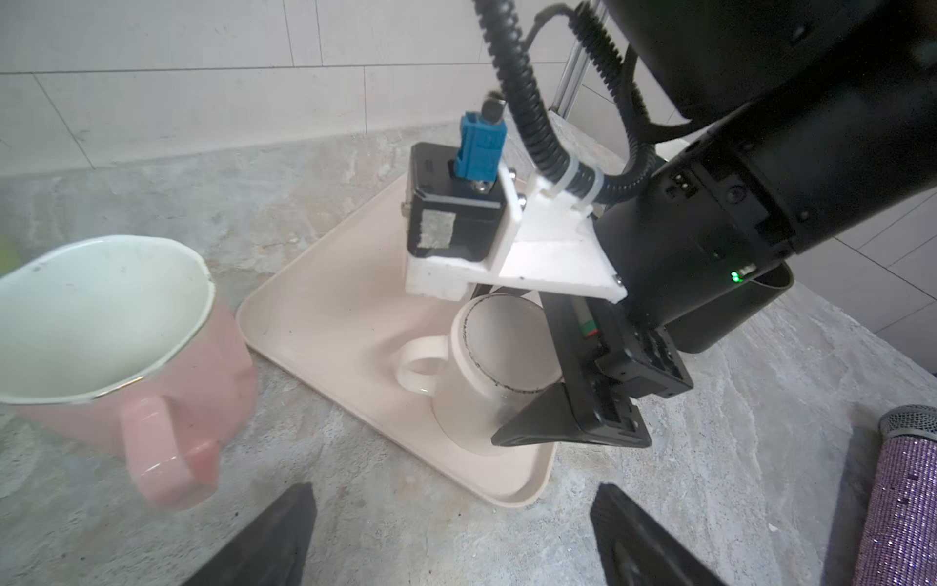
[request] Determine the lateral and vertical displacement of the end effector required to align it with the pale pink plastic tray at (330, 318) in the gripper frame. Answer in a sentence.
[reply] The in-plane displacement from the gripper axis to the pale pink plastic tray at (330, 318) amounts to 10.8 cm to the left and 4.8 cm down.
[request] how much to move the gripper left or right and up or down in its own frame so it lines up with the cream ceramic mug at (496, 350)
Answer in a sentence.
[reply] The sideways and vertical offset from the gripper's axis to the cream ceramic mug at (496, 350) is 2.4 cm to the right and 2.2 cm down.
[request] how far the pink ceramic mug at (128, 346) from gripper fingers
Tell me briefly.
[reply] Around 20.8 cm to the pink ceramic mug at (128, 346).
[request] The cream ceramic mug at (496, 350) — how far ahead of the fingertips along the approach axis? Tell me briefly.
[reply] The cream ceramic mug at (496, 350): 10.1 cm.
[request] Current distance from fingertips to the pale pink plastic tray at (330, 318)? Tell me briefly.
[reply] Around 22.0 cm to the pale pink plastic tray.
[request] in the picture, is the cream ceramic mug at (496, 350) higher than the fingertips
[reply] Yes.
